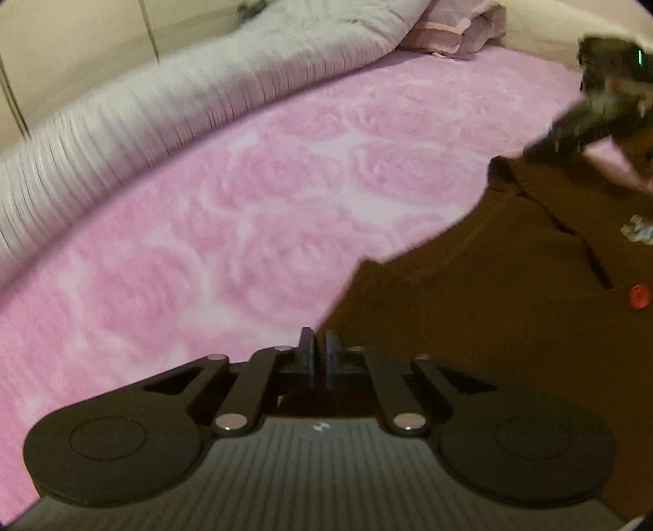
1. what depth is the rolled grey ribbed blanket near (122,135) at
About 31.1 cm.
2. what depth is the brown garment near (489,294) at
About 16.5 cm.
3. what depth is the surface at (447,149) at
About 30.7 cm.
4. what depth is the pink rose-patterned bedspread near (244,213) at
About 26.5 cm.
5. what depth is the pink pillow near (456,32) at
About 56.6 cm.
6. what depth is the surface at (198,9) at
About 123.5 cm.
